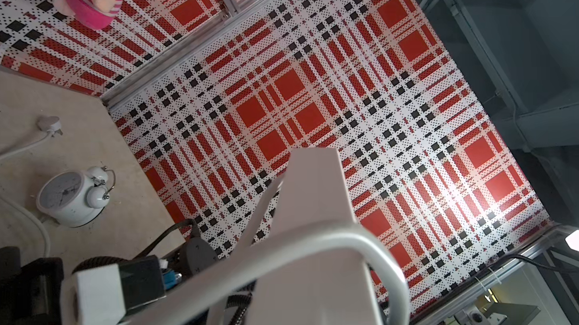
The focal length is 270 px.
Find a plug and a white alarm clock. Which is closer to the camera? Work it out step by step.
Plug: pixel (48, 123), depth ≈ 52.9 cm
White alarm clock: pixel (72, 197), depth ≈ 43.1 cm
Compare the depths: 43.1 < 52.9
Closer to the camera: white alarm clock
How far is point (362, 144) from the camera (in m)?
0.817
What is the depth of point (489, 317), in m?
0.785
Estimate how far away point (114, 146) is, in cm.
70.2
